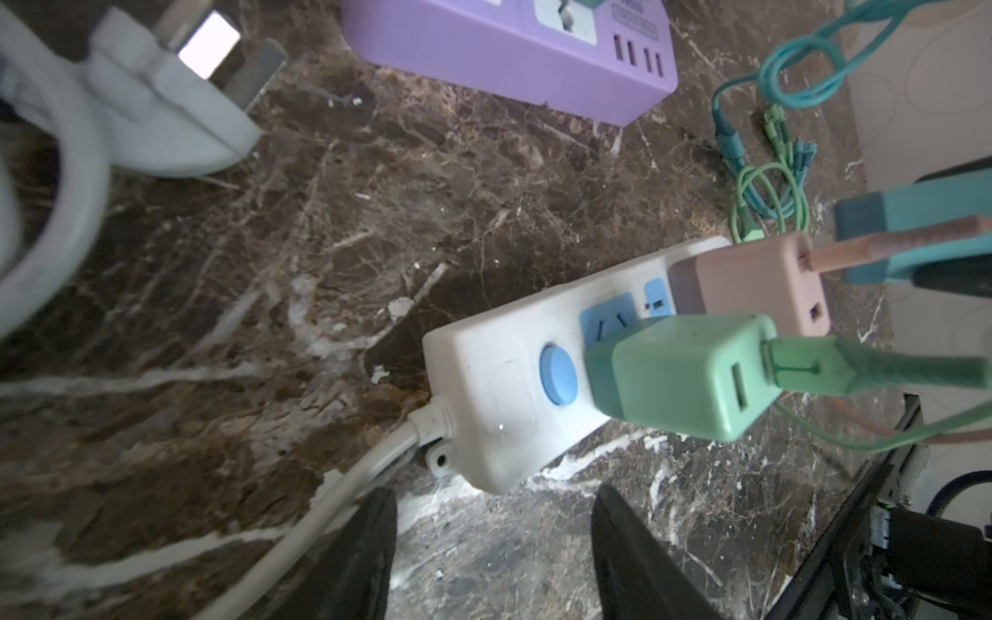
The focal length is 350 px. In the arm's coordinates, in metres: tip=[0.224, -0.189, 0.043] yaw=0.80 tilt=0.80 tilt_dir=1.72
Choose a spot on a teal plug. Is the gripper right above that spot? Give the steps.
Teal plug: pixel (677, 373)
Going straight down, the gripper lands at: (448, 484)
Offset right in the picture ≈ 0.044 m
Offset up in the picture ≈ 0.034 m
Picture right, in the arm's axes = (cos(yaw), sin(yaw)) = (cos(0.80), sin(0.80)) = (0.697, 0.717)
Picture up, in the arm's axes = (-sin(yaw), cos(yaw)) = (-0.717, 0.697)
Move = offset right · picture right + offset up · picture up = 0.044 · (0.697, 0.717) + 0.034 · (-0.717, 0.697) = (0.006, 0.055) m
Target = tip + move = (0.224, -0.189) + (0.006, 0.055) = (0.230, -0.134) m
Length of the move = √(0.006² + 0.055²) = 0.055 m
Lined up (within 0.02 m)? 0.055 ≥ 0.02, so no
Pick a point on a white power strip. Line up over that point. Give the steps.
White power strip: pixel (514, 429)
Going straight down, the gripper lands at: (448, 484)
Offset right in the picture ≈ 0.013 m
Offset up in the picture ≈ 0.018 m
Picture right, in the arm's axes = (cos(yaw), sin(yaw)) = (cos(0.80), sin(0.80)) = (0.697, 0.717)
Picture up, in the arm's axes = (-sin(yaw), cos(yaw)) = (-0.717, 0.697)
Move = offset right · picture right + offset up · picture up = 0.013 · (0.697, 0.717) + 0.018 · (-0.717, 0.697) = (-0.004, 0.022) m
Target = tip + move = (0.224, -0.189) + (-0.004, 0.022) = (0.220, -0.167) m
Length of the move = √((-0.004)² + 0.022²) = 0.022 m
Lined up before the move (within 0.02 m)? 0.022 ≥ 0.02, so no
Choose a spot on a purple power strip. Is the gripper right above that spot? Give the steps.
Purple power strip: pixel (487, 46)
Going straight down, the gripper lands at: (448, 484)
Offset right in the picture ≈ 0.008 m
Offset up in the picture ≈ 0.146 m
Picture right, in the arm's axes = (cos(yaw), sin(yaw)) = (cos(0.80), sin(0.80)) = (0.697, 0.717)
Picture up, in the arm's axes = (-sin(yaw), cos(yaw)) = (-0.717, 0.697)
Move = offset right · picture right + offset up · picture up = 0.008 · (0.697, 0.717) + 0.146 · (-0.717, 0.697) = (-0.099, 0.107) m
Target = tip + move = (0.224, -0.189) + (-0.099, 0.107) = (0.125, -0.082) m
Length of the move = √((-0.099)² + 0.107²) = 0.146 m
Lined up (within 0.02 m)? 0.146 ≥ 0.02, so no
